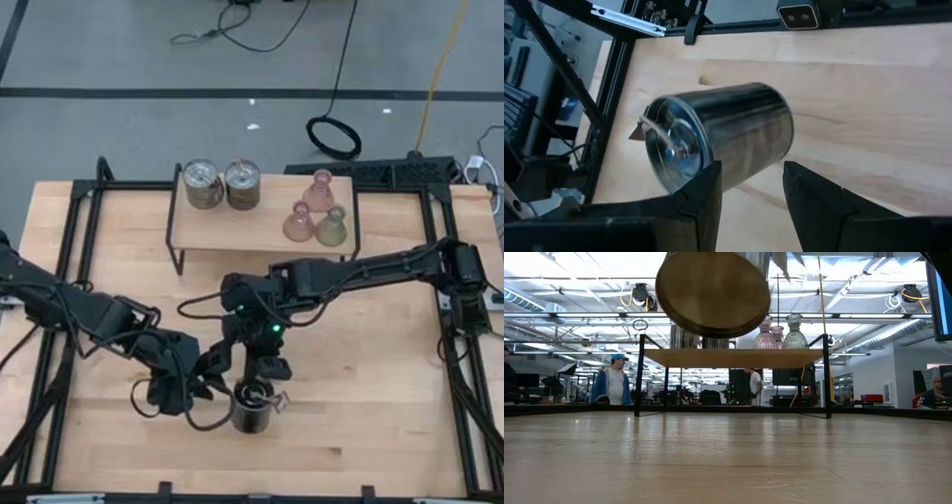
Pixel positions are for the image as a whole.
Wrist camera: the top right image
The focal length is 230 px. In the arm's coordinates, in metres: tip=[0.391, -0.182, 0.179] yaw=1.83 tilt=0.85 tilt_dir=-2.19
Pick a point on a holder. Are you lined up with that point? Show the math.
Holder: at (722, 141)
Spot straight below the gripper: (836, 180)
Gap right in the picture ≈ -0.022 m
Gap up in the picture ≈ 0.017 m
Picture right, in the arm's axes = (cos(yaw), sin(yaw)) = (cos(1.83), sin(1.83)) = (-0.256, 0.967)
Picture up, in the arm's axes = (-sin(yaw), cos(yaw)) = (-0.967, -0.256)
Move = gap right × picture right + gap up × picture up = -0.022 × (-0.256, 0.967) + 0.017 × (-0.967, -0.256) = (-0.011, -0.026) m
Target = tip + move = (0.391, -0.182) + (-0.011, -0.026) = (0.380, -0.208) m
Distance to move = √((-0.011)² + (-0.026)²) = 0.028 m
Lined up (within 0.02 m)? 0.028 ≥ 0.02, so no
